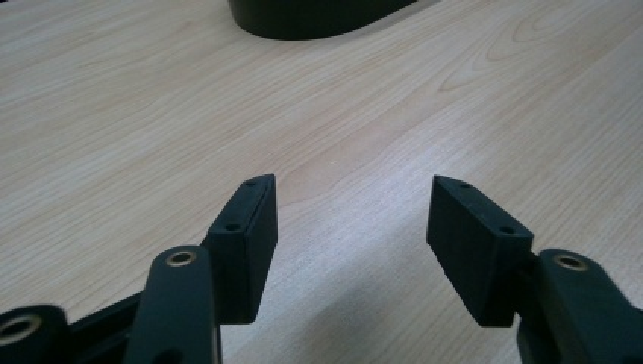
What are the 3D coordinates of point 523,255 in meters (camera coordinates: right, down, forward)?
(0.043, 0.015, 0.069)

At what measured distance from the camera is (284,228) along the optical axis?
0.493ft

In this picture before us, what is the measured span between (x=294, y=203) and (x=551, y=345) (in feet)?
0.375

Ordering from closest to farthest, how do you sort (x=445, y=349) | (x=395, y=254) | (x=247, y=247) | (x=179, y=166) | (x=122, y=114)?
(x=247, y=247), (x=445, y=349), (x=395, y=254), (x=179, y=166), (x=122, y=114)

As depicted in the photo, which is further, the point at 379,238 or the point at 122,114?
the point at 122,114

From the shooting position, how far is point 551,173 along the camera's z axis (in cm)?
15.4

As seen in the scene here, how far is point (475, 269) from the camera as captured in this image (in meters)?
0.077

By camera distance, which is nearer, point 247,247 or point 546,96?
point 247,247

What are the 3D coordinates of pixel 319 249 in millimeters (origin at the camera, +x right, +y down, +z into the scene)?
(-1, 29, 142)

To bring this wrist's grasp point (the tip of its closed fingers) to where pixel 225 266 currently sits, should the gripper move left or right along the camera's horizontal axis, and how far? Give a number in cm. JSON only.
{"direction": "left", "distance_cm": 3.1}

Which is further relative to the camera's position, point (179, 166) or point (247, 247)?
point (179, 166)

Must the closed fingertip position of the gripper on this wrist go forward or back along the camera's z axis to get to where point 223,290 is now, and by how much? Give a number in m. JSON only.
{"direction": "back", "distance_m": 0.039}

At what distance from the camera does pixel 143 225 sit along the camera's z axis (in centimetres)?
15.9

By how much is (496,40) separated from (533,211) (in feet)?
0.470

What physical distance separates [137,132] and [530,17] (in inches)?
11.26

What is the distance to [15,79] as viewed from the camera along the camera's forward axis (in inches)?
10.29

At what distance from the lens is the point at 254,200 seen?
85mm

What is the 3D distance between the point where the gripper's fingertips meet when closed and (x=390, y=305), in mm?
44

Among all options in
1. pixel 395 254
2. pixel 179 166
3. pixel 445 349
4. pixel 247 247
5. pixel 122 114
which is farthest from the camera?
pixel 122 114

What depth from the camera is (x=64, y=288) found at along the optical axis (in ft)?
0.466

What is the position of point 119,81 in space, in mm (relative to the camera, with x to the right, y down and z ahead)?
(-152, -76, 245)

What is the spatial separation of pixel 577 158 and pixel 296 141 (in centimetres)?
14.0

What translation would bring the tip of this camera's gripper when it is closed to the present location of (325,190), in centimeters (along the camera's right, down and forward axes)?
(-0.8, -0.4, 4.8)

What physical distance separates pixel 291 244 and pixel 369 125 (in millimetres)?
84

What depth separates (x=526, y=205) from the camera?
5.69 inches

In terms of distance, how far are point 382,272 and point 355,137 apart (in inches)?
3.11

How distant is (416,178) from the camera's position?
0.160 m
